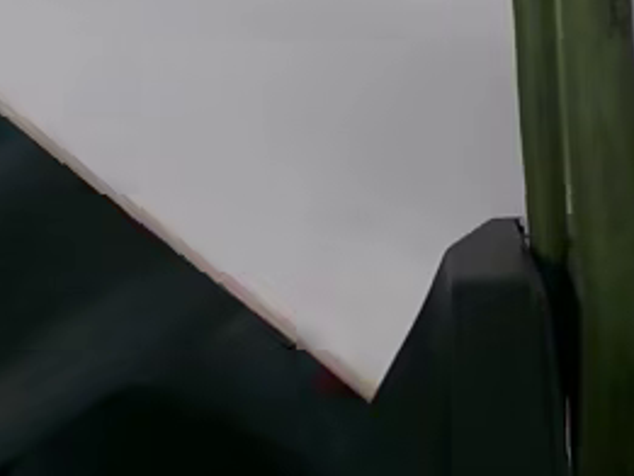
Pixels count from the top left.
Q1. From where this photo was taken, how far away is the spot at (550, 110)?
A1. It's 0.084 m away.

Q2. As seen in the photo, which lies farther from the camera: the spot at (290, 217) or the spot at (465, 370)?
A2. The spot at (290, 217) is further.

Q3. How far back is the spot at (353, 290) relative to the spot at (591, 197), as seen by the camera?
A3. The spot at (353, 290) is farther by 0.059 m.

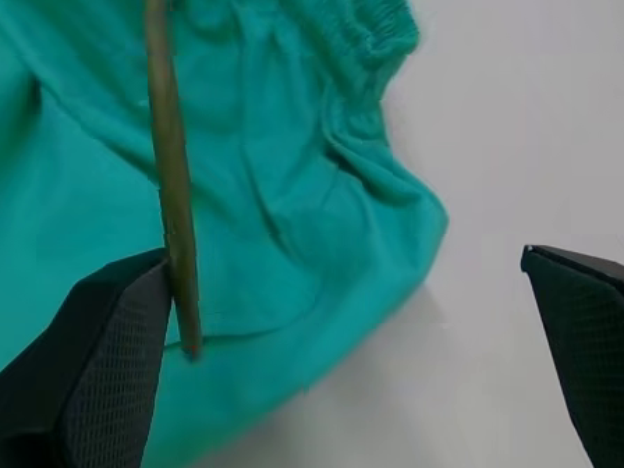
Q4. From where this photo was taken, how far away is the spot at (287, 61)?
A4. It's 0.201 m away.

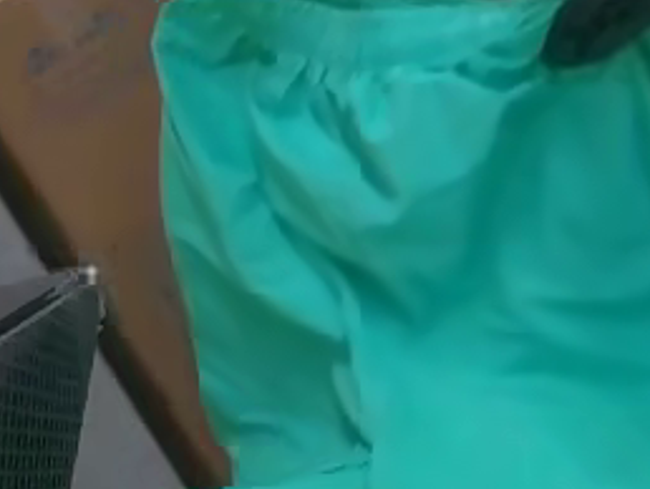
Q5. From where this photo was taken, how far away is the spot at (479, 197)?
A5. It's 0.417 m away.

